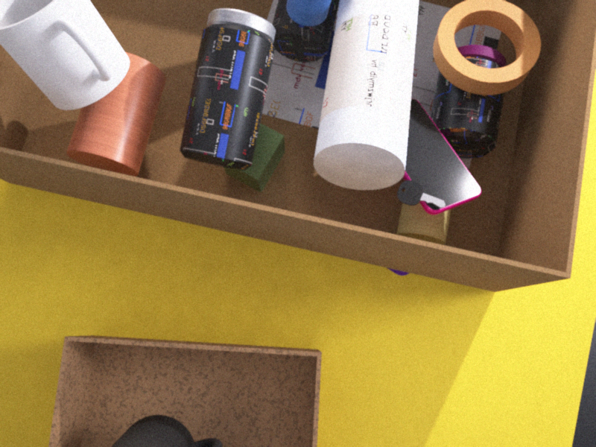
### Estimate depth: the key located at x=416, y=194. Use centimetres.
53cm

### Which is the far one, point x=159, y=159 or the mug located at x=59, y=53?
point x=159, y=159

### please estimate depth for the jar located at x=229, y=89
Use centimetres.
50cm

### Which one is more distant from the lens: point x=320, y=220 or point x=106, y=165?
point x=106, y=165

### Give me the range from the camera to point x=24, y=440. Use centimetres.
57cm

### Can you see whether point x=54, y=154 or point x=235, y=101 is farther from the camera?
point x=54, y=154

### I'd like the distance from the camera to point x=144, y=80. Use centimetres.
55cm

